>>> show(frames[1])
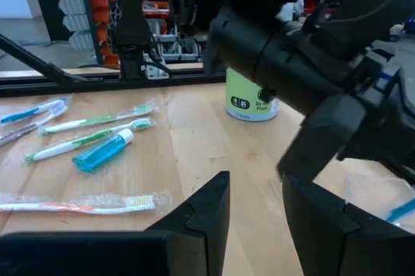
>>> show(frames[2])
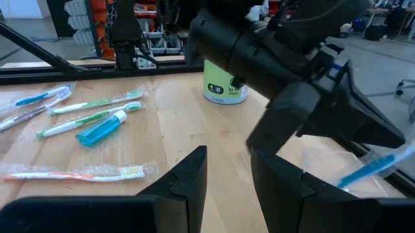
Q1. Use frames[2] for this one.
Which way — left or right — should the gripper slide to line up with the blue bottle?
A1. left

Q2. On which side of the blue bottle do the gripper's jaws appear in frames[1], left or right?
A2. right

